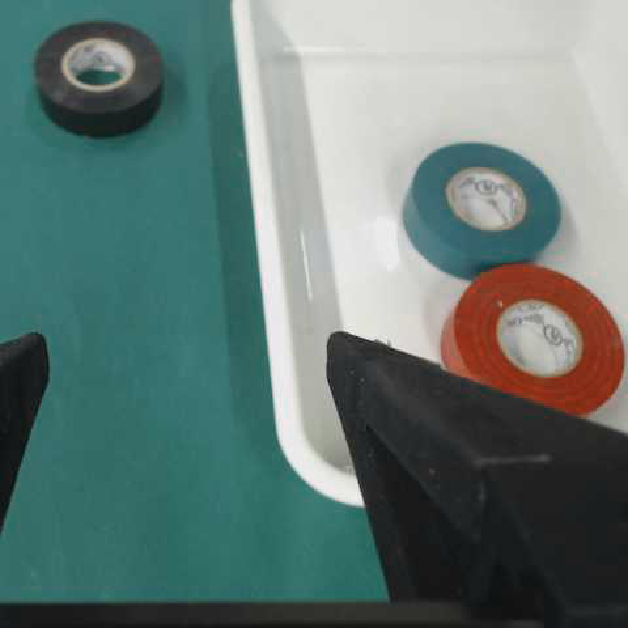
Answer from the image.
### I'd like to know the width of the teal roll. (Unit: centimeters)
7.4 centimetres

